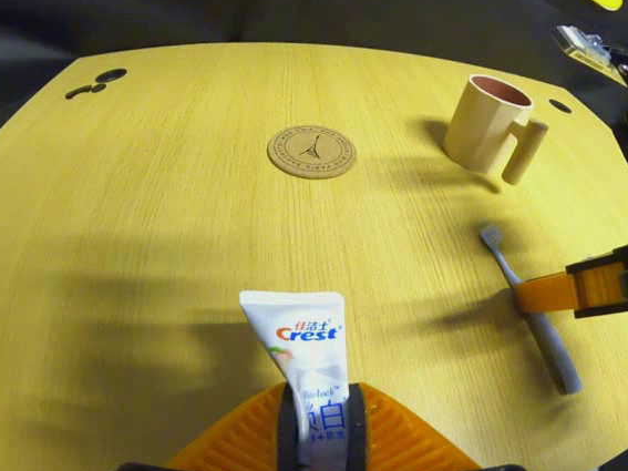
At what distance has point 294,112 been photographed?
1.330 ft

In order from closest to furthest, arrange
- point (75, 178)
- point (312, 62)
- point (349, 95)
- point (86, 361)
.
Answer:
point (86, 361) → point (75, 178) → point (349, 95) → point (312, 62)

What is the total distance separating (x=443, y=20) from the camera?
49.7cm

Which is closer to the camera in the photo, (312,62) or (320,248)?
(320,248)

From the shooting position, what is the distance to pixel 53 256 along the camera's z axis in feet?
0.779

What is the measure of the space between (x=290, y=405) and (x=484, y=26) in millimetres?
721

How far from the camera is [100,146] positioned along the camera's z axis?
332 mm

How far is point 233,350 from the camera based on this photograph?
0.213 metres

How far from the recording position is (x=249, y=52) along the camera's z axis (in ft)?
1.711

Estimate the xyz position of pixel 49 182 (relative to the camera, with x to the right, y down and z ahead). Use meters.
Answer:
(-0.275, -0.061, 0.289)

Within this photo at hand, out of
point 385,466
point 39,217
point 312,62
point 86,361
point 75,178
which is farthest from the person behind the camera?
point 312,62

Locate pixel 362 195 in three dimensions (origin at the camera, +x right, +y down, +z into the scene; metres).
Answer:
(0.044, -0.041, 0.320)

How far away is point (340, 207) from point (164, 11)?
0.504 m

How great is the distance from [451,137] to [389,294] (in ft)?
0.745

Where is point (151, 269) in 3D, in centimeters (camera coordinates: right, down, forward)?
(-12.2, 2.9, 24.5)

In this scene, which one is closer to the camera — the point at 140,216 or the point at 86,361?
the point at 86,361

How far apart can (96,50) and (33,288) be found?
1.778 feet

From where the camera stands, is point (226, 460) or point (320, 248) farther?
point (320, 248)

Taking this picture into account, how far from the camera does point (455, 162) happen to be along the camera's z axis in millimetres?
368

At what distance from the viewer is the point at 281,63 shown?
499mm

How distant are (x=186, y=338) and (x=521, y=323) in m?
0.250

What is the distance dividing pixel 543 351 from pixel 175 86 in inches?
21.45

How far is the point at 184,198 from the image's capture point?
296 millimetres
